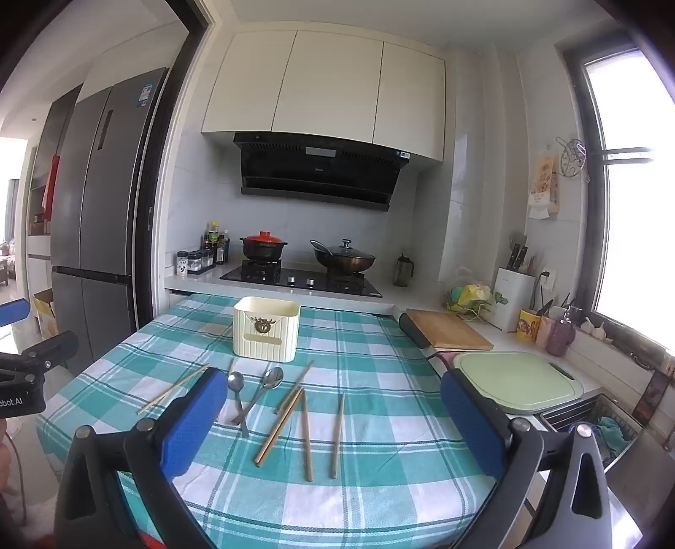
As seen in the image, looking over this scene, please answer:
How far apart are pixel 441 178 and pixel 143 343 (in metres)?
1.434

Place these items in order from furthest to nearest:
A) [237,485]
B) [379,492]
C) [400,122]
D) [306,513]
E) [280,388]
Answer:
[400,122] → [280,388] → [379,492] → [237,485] → [306,513]

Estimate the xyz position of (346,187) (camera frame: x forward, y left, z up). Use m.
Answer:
(1.385, -0.080, 0.588)

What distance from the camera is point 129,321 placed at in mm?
965

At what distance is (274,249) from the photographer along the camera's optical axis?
49.93 inches

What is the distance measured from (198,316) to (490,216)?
129.3 centimetres

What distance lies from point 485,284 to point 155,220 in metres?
1.446

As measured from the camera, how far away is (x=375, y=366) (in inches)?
26.41

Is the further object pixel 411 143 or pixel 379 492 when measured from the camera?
pixel 411 143

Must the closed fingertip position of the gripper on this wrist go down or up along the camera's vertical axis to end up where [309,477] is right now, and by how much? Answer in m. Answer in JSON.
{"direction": "down", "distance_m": 0.229}

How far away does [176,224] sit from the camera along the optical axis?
1.034 metres

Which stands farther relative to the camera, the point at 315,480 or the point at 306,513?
the point at 315,480

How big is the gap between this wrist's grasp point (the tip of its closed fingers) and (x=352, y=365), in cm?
55.7

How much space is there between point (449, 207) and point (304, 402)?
105.5 centimetres

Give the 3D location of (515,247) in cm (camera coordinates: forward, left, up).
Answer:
(87.7, -76.4, 18.5)

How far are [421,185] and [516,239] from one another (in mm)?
708

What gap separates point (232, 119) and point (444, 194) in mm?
1128

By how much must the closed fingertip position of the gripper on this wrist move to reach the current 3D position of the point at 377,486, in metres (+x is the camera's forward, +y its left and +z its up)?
(0.167, -0.064, -0.246)

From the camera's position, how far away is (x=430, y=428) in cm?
43.2

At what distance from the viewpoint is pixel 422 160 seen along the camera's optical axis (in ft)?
3.988

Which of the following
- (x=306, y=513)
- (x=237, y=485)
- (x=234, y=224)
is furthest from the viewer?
(x=234, y=224)

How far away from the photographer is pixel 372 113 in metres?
1.064

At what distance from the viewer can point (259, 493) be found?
25.9 cm

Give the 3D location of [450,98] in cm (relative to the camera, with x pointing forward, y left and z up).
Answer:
(99.7, -63.4, 104.1)

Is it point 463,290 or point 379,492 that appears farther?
point 463,290

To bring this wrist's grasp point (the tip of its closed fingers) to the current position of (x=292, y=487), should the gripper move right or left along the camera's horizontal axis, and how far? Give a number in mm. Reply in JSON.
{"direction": "left", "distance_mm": 57}

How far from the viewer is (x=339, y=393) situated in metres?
0.535
